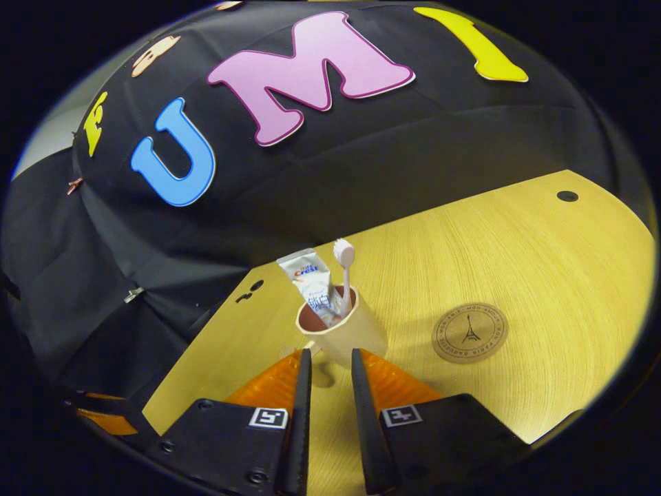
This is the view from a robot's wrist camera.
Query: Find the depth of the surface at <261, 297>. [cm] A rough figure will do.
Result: I'd estimate 57 centimeters.
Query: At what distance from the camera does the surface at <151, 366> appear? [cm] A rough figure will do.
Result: It's about 56 centimeters away.
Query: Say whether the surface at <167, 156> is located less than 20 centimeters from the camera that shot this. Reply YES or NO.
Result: NO
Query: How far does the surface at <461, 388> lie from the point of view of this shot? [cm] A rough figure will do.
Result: I'd say 14 centimeters.
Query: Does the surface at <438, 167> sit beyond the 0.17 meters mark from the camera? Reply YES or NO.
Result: YES
